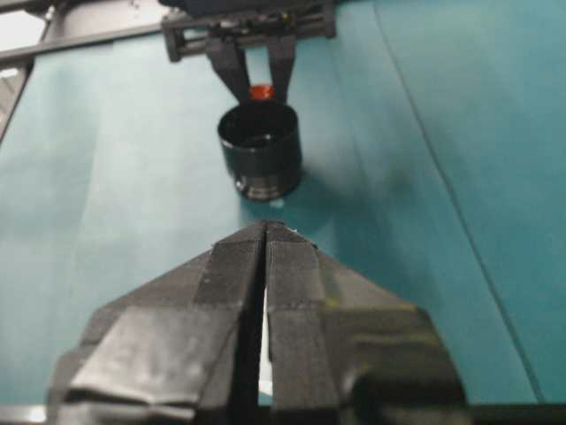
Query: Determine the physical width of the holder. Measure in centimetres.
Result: approx. 6.7 centimeters
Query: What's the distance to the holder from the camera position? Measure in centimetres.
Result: approx. 45.6 centimeters
